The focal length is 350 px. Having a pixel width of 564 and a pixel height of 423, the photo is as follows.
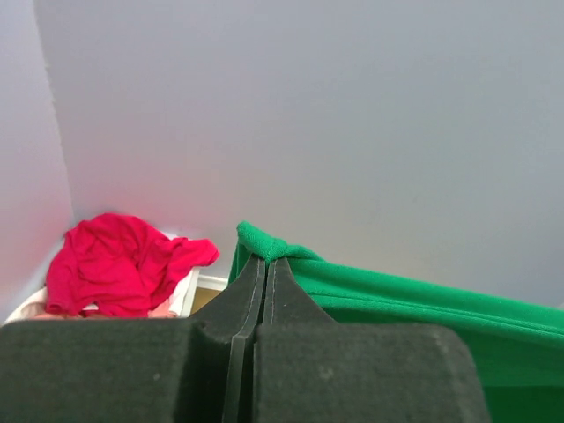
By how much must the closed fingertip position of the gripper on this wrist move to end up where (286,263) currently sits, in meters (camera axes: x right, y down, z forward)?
(0.007, -0.001, -0.021)

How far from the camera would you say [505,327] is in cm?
14.4

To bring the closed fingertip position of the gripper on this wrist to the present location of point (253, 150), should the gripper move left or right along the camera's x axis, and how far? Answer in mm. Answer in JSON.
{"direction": "left", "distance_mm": 48}

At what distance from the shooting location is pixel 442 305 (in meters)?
0.147

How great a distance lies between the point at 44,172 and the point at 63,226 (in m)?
0.145

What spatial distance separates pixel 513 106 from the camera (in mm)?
556

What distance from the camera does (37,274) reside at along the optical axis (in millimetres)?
593

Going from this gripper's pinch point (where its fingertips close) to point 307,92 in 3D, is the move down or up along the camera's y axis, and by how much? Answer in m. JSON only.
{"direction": "up", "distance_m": 0.212}

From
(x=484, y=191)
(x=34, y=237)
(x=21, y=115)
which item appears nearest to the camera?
(x=21, y=115)

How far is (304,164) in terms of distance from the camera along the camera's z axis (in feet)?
2.054

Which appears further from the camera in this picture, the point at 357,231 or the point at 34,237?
the point at 357,231

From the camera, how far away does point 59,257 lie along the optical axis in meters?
0.621

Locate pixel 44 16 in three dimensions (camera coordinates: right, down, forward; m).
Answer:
(-0.330, -0.274, 0.470)

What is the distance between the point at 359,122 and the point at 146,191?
41.7cm

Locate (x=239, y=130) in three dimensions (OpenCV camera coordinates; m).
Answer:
(-0.076, -0.144, 0.584)

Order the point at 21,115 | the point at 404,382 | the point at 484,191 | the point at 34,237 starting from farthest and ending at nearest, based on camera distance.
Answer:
the point at 484,191
the point at 34,237
the point at 21,115
the point at 404,382

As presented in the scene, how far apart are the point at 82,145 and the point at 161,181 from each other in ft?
0.476

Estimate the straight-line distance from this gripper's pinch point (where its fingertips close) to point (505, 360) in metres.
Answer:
0.116

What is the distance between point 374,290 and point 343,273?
15 millimetres

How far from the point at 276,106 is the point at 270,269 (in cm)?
47.9

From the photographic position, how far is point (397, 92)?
0.543 m

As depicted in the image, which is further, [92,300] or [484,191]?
[484,191]

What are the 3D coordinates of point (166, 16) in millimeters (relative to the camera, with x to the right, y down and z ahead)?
(-163, -276, 473)

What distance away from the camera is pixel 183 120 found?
22.48 inches

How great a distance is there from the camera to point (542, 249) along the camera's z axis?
765 millimetres

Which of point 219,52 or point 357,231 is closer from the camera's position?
point 219,52

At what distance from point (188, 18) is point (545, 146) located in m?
0.627
